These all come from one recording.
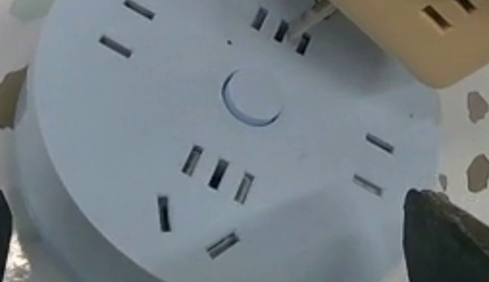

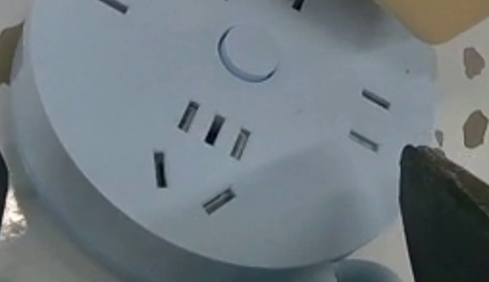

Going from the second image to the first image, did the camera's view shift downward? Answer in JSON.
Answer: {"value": "no"}
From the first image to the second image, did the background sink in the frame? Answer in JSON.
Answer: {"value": "no"}
